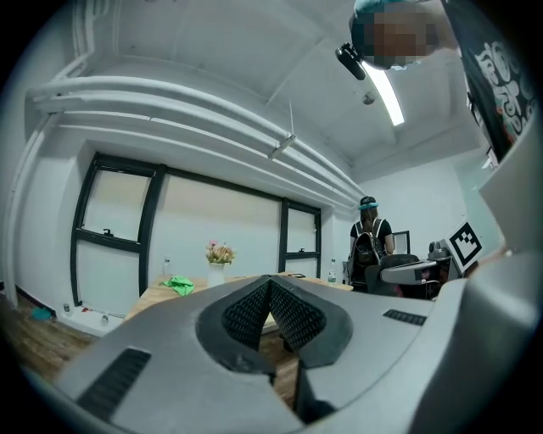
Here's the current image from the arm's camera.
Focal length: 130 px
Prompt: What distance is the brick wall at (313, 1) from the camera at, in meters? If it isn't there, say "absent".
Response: absent

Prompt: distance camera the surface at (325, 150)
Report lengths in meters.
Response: Approx. 2.38 meters.

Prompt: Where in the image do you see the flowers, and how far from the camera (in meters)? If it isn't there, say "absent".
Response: (220, 252), 0.57 meters

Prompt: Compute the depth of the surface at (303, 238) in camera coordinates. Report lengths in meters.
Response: Approx. 2.21 meters.

